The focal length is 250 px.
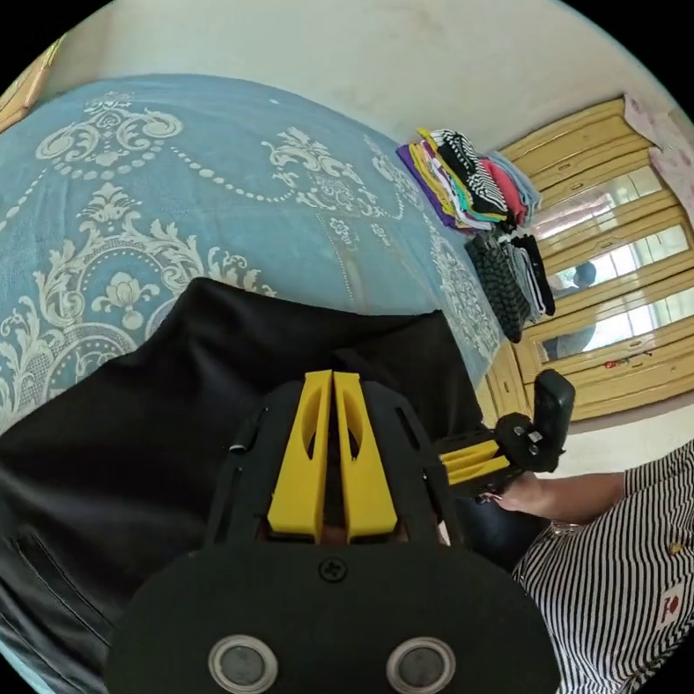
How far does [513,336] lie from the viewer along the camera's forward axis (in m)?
0.787

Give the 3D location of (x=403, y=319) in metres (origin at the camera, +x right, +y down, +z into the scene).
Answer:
(0.082, -0.041, 0.357)

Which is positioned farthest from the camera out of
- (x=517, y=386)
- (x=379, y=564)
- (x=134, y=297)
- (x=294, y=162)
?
(x=517, y=386)

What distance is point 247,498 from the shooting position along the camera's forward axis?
60 millimetres

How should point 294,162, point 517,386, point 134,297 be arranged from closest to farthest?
point 134,297, point 294,162, point 517,386

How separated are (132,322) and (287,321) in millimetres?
139

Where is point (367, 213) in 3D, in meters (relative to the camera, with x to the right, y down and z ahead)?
(0.042, -0.263, 0.458)

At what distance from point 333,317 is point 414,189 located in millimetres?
722

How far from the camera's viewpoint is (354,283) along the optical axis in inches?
13.87

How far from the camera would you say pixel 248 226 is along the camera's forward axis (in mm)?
268

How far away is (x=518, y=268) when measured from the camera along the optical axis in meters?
0.984

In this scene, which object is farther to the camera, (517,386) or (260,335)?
(517,386)

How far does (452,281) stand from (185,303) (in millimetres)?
619

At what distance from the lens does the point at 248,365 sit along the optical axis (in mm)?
200

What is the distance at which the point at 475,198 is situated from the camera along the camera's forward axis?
70.3 cm

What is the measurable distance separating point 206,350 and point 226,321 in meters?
0.030

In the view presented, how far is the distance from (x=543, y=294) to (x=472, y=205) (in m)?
0.557

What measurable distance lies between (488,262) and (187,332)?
2.980ft

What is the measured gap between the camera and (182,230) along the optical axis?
8.38 inches

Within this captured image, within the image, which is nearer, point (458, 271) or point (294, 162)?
point (294, 162)

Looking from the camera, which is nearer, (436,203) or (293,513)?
(293,513)

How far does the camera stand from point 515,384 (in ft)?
4.886

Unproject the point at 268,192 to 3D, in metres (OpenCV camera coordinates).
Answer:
(-0.106, -0.221, 0.308)
